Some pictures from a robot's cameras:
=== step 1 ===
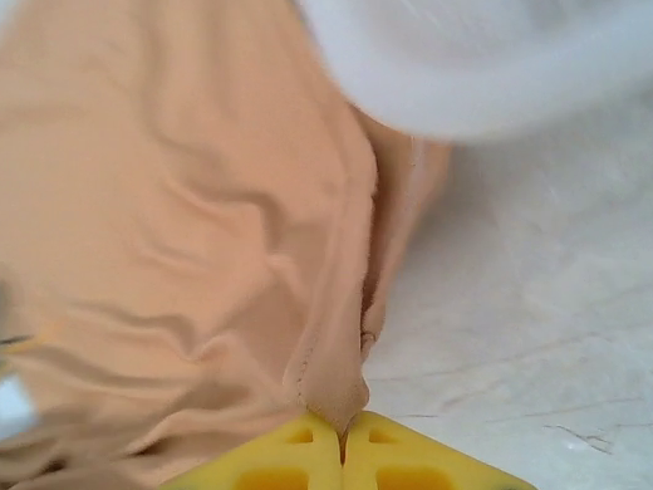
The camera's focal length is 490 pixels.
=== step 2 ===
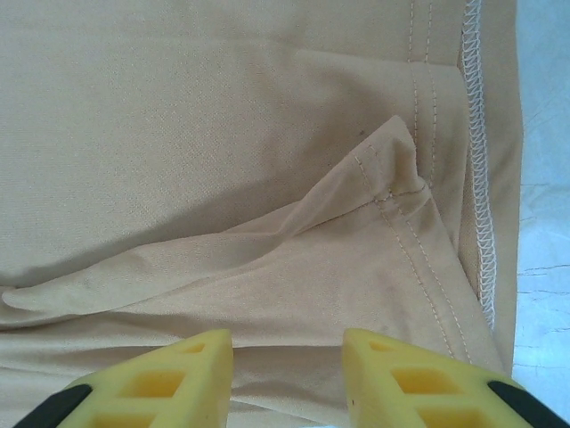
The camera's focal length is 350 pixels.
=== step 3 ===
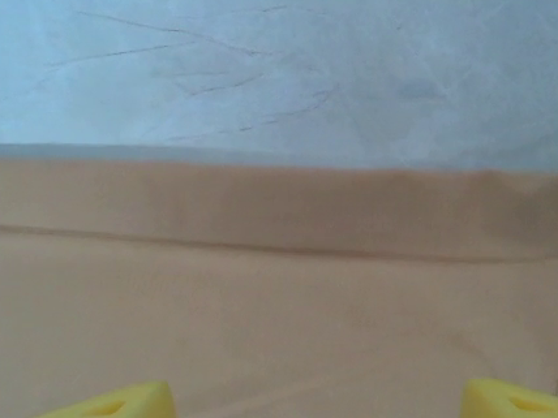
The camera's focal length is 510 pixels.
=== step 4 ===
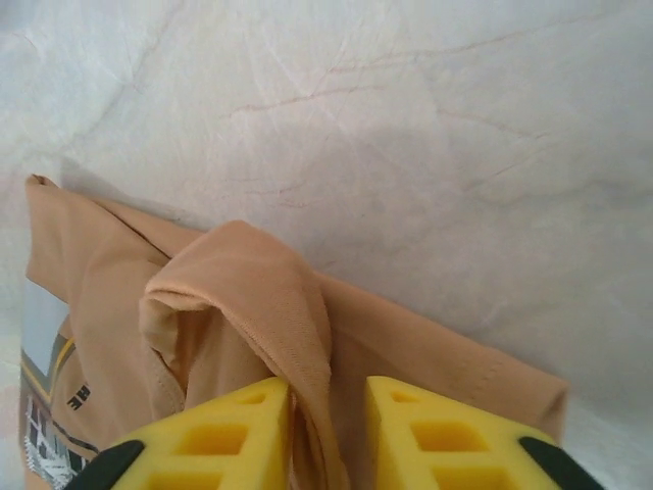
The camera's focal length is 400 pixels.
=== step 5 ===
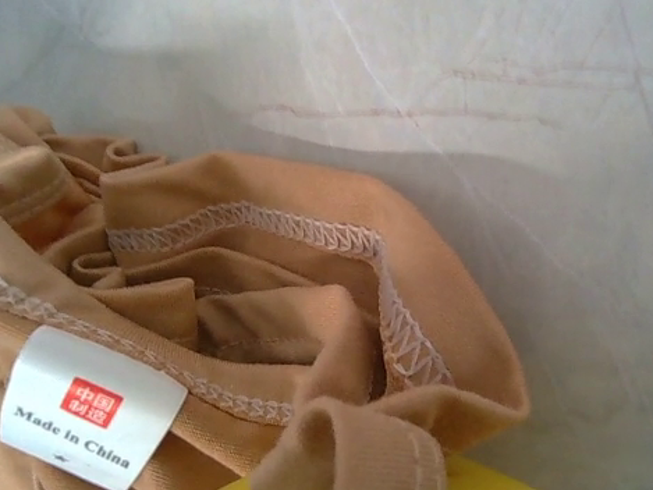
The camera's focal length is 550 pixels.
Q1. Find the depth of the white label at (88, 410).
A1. 98 mm

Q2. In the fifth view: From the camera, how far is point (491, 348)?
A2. 81 mm

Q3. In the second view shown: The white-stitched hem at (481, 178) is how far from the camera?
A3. 132 mm

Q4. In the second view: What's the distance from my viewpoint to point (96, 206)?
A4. 146 mm

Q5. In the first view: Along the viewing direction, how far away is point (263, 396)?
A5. 230 mm

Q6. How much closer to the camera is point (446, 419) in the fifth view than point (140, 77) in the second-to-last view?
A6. 117 mm

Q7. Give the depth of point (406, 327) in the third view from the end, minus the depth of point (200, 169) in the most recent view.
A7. 38 mm

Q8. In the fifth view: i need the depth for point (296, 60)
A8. 114 mm

